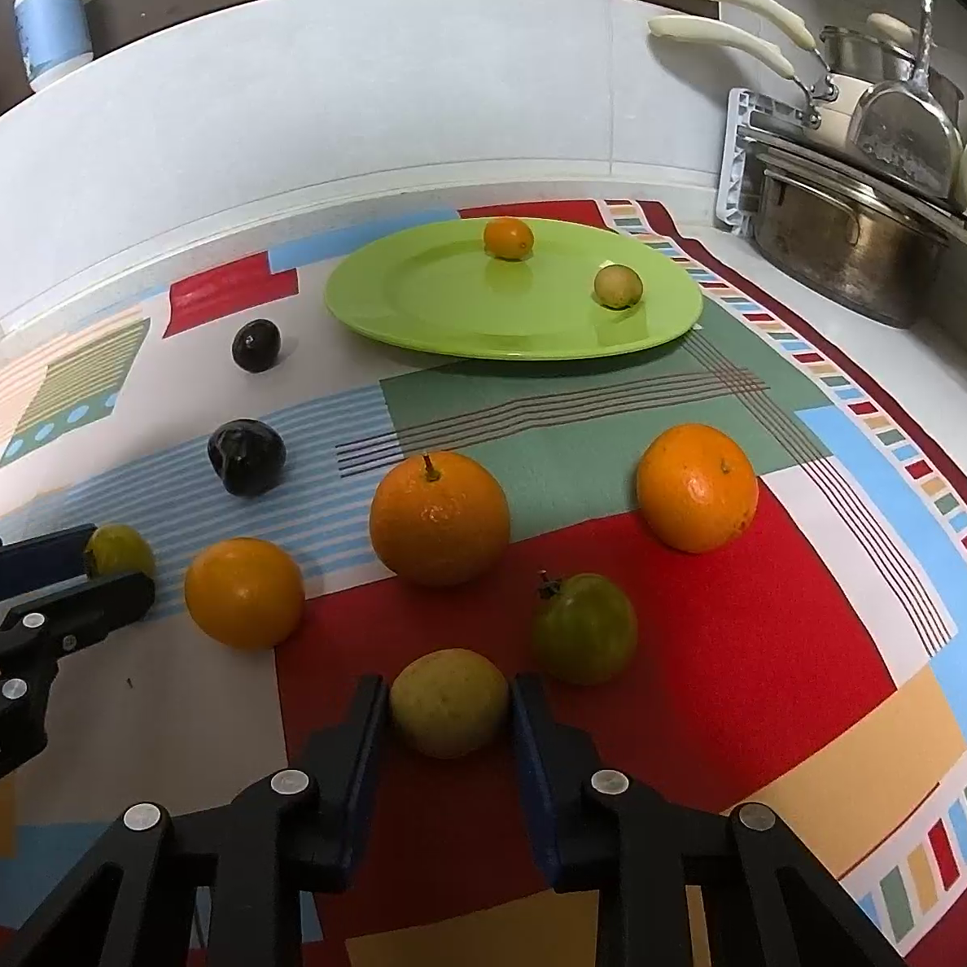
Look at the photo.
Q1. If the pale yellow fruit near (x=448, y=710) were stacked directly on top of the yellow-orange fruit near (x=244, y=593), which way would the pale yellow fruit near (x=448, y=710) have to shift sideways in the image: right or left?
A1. left

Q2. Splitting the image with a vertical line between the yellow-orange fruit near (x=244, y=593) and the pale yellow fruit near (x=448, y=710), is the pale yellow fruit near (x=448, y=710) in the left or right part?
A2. right

